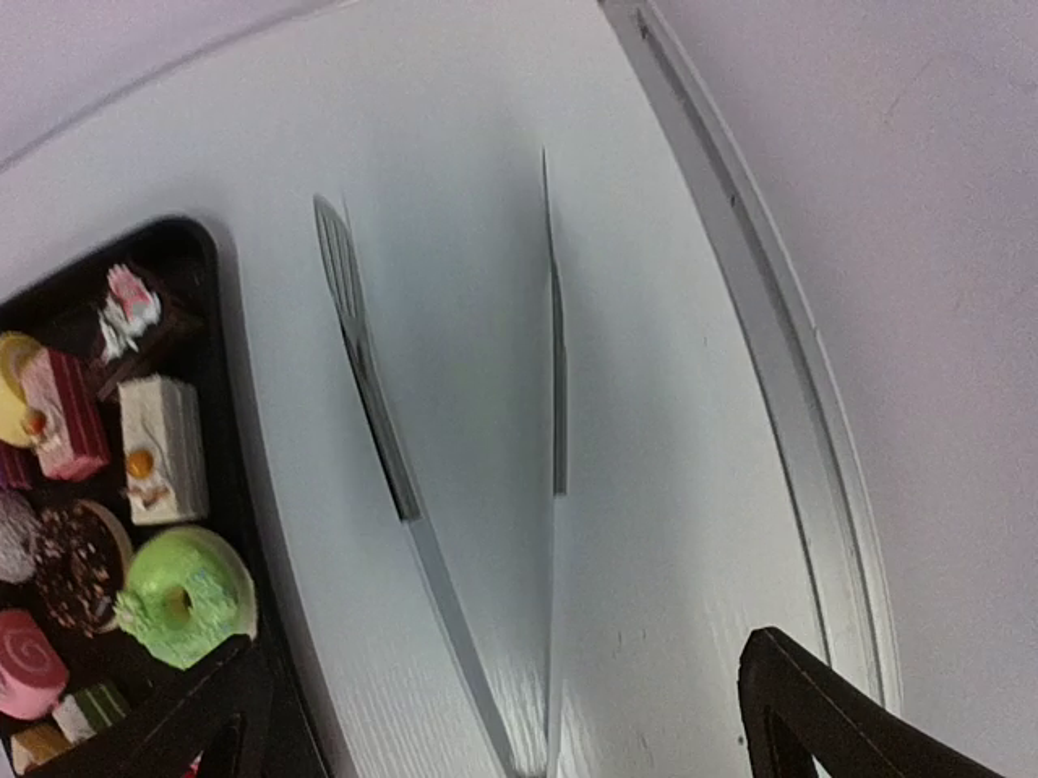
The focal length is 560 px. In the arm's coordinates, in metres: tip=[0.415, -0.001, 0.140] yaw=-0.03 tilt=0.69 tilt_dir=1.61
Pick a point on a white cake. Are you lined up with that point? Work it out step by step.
White cake: pixel (162, 448)
Spot straight below the gripper: (523, 586)
Offset right in the picture ≈ -0.155 m
Offset up in the picture ≈ 0.056 m
Picture right, in the arm's axes = (cos(yaw), sin(yaw)) = (cos(-0.03), sin(-0.03)) = (1.000, -0.030)
Picture up, in the arm's axes = (-sin(yaw), cos(yaw)) = (0.030, 1.000)
Move = offset right × picture right + offset up × picture up = -0.155 × (1.000, -0.030) + 0.056 × (0.030, 1.000) = (-0.153, 0.061) m
Target = tip + move = (0.415, -0.001) + (-0.153, 0.061) = (0.262, 0.060) m
Length of the move = √((-0.153)² + 0.061²) = 0.165 m
Lined up (within 0.02 m)? 0.165 ≥ 0.02, so no
